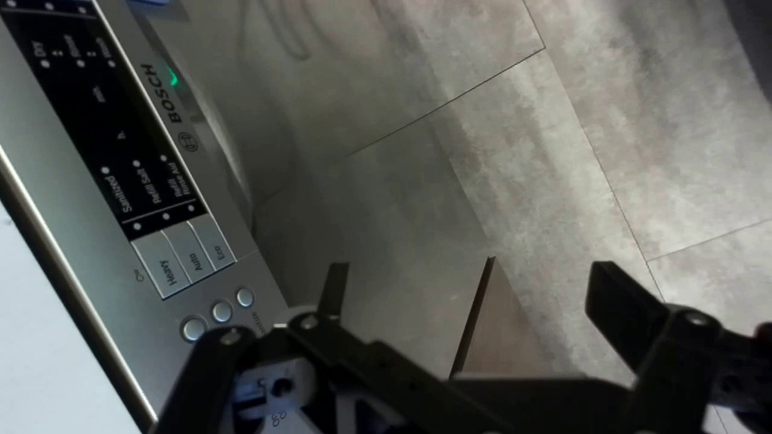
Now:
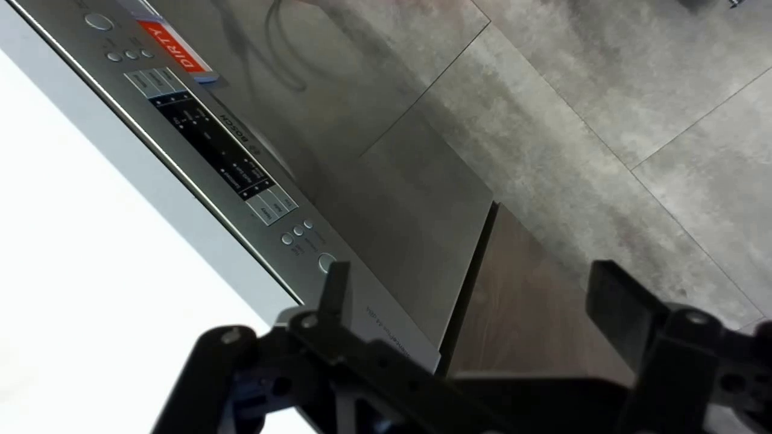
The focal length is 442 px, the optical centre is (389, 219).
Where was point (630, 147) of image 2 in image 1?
[654, 237]
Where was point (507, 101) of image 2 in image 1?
[534, 144]
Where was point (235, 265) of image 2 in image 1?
[46, 399]
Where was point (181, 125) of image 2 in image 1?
[45, 62]
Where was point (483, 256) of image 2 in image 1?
[470, 334]
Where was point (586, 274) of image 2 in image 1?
[561, 357]
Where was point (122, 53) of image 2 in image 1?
out of view
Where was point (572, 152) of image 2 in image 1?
[588, 222]
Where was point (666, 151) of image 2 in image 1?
[691, 252]
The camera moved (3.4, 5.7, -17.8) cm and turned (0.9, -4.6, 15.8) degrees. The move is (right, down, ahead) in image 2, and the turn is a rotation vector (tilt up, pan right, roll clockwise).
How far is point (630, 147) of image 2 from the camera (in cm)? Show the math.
Same point in image 1: (654, 237)
Lens distortion: small
With the camera's turn undone = (654, 237) rotated by (-0.9, 4.6, -15.8) degrees = (700, 163)
Shift in x = 700 - 630 = 70 px
Pixels from centre = 700 - 389 = 311 px
Depth = (focal length × move right - pixels from centre × move ahead) / shift = (442 × 3.4 - 311 × (-17.8)) / 70 = (1502.8 - (-5535.8)) / 70 = 7038.6 / 70 = 100.6 cm
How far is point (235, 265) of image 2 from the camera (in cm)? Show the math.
Same point in image 1: (46, 399)
Lens distortion: small
With the camera's turn undone = (46, 399) rotated by (-0.9, 4.6, -15.8) degrees = (156, 476)
Shift in y = 476 - 265 = 211 px
Pixels from centre = 476 - 219 = 257 px
Depth = (focal length × move down - pixels from centre × move ahead) / shift = (442 × 5.7 - 257 × (-17.8)) / 211 = (2519.4 - (-4574.6)) / 211 = 7094 / 211 = 33.6 cm
